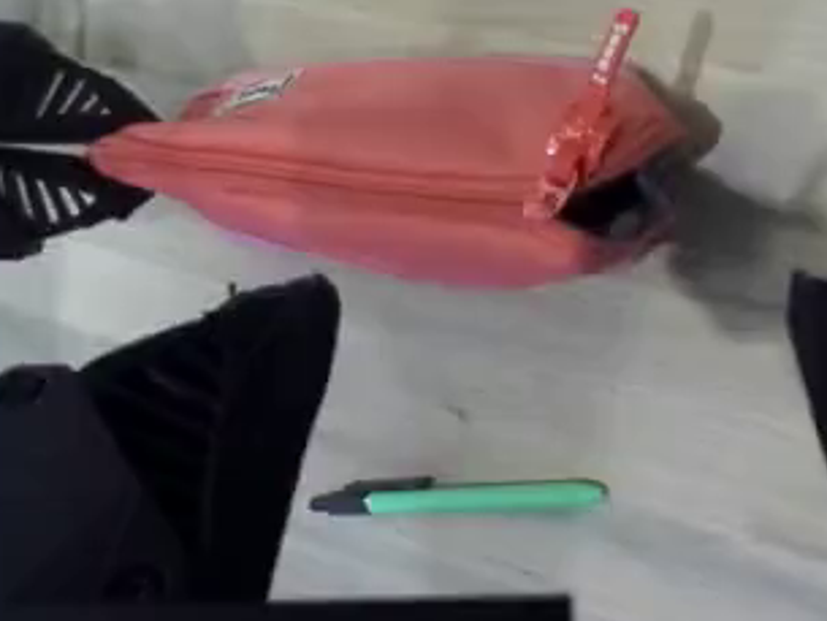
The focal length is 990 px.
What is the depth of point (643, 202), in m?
0.355
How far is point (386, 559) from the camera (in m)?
0.461
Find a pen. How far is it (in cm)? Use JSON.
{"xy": [378, 497], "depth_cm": 44.9}
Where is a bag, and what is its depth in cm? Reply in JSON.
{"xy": [456, 172], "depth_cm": 33.5}
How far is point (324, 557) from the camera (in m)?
0.475
